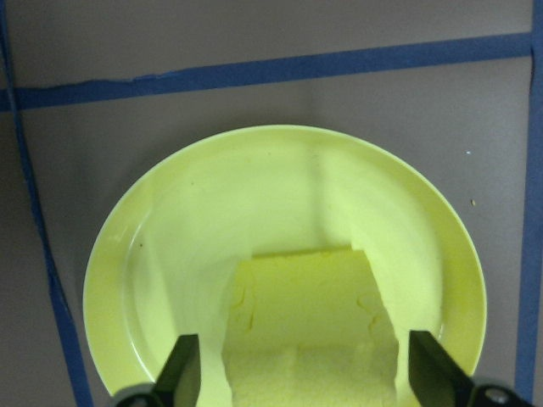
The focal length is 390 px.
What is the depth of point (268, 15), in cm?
17.3
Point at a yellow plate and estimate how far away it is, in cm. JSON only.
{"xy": [160, 254], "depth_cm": 19.3}
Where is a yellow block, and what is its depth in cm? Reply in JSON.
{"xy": [301, 288], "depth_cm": 16.7}
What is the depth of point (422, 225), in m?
0.185
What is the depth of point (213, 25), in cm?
17.5
